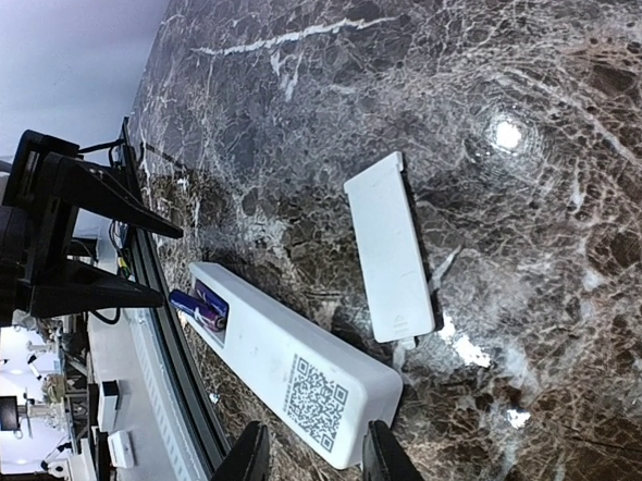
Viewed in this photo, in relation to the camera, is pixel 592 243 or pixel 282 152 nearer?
pixel 592 243

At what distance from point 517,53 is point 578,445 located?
0.11 meters

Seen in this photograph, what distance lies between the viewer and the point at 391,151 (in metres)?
0.13

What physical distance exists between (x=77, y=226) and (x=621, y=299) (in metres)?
0.83

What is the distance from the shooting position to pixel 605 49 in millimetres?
72

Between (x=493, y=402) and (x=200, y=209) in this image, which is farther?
(x=200, y=209)

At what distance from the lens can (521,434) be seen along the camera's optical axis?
0.08m

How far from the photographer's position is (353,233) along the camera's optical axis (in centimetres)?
14.1

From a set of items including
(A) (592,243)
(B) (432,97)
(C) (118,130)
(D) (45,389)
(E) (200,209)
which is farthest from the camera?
(D) (45,389)

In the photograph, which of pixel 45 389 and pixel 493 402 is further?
pixel 45 389

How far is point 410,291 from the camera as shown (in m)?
0.11

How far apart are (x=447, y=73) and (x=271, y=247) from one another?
0.11m

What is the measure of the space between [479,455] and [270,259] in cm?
12.7

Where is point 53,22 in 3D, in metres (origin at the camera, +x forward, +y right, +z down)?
(0.432, -0.438, -0.363)

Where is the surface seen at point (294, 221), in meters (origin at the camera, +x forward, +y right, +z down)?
(0.169, -0.012, -0.009)

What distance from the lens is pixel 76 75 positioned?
0.51 meters

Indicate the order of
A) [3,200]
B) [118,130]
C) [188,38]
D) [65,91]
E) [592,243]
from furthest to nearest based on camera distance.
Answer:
[118,130]
[65,91]
[188,38]
[3,200]
[592,243]

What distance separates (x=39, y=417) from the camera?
7.392 ft

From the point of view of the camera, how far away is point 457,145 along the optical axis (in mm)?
109

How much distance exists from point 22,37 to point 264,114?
22.66 inches

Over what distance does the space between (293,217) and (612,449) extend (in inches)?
5.95

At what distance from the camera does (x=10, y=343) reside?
240.5 centimetres

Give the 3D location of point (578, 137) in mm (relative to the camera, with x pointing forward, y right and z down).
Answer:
(80, 68, -27)
